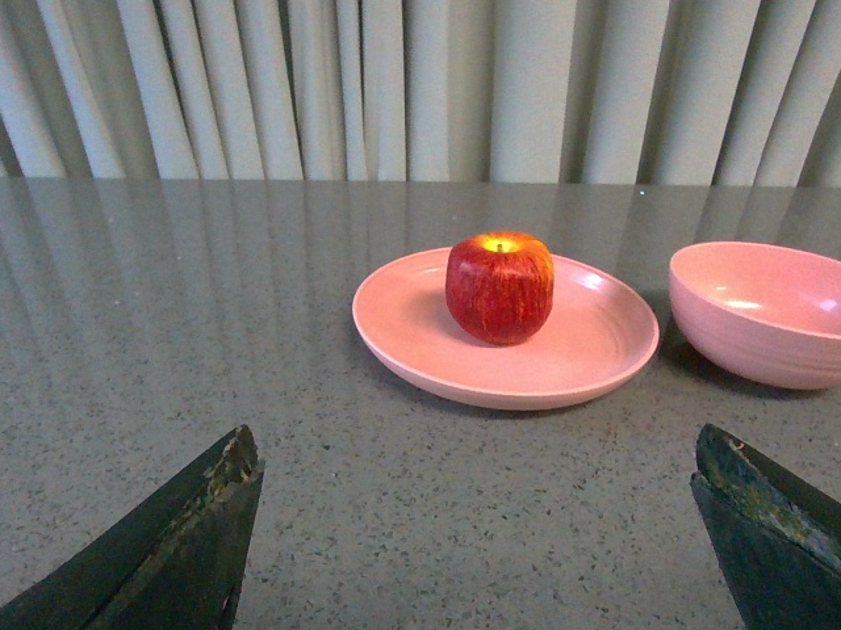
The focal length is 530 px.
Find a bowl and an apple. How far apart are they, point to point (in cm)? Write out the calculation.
Bowl: at (790, 340), depth ~ 26.8 cm
Apple: at (501, 272), depth ~ 30.8 cm
Gap in the image plane ~ 14.9 cm
Depth gap = 30.8 - 26.8 = 4.0 cm
Straight-line distance = sqrt(gap in the image plane**2 + depth gap**2) = sqrt(14.9**2 + 4.0**2) = 15.4 cm
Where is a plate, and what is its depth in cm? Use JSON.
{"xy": [597, 340], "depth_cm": 34.8}
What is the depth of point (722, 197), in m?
0.68
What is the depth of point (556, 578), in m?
0.20
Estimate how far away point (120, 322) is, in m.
0.38
